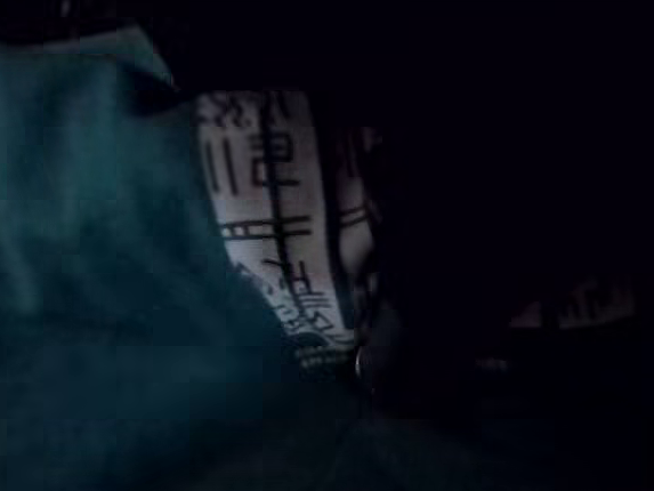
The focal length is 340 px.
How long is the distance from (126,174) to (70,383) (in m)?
0.045

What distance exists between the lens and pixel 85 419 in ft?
0.226

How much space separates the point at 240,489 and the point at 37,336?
5.4 cm

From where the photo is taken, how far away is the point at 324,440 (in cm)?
6.7

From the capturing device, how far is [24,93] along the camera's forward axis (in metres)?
0.066

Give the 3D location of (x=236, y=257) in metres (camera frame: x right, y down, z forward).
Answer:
(-0.016, 0.002, 0.062)

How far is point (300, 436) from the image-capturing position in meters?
0.068

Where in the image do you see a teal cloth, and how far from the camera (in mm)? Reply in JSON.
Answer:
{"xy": [85, 323], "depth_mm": 75}

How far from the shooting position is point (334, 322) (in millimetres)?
64

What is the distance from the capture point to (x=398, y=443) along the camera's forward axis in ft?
0.208

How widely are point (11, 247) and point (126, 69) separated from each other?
43mm

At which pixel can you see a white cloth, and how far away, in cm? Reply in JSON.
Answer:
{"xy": [274, 210], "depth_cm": 6.0}

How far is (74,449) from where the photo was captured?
6.7cm

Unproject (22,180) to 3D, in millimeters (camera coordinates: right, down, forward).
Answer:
(-57, -12, 69)

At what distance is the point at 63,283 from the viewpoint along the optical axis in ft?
0.239
